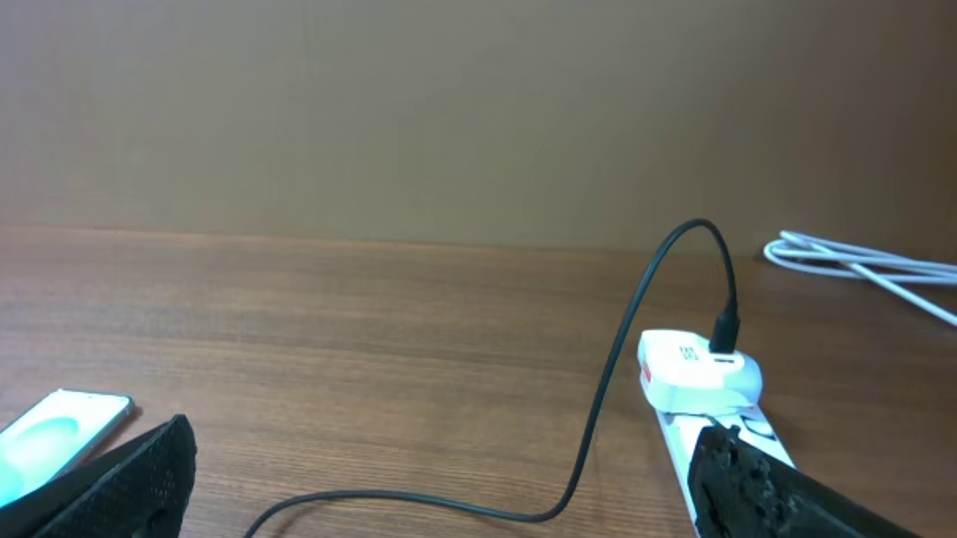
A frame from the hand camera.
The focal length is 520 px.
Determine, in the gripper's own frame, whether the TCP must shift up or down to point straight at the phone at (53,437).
down
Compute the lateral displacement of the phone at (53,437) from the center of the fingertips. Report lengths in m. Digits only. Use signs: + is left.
0.260
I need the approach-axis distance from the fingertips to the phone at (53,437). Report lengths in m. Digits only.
0.185
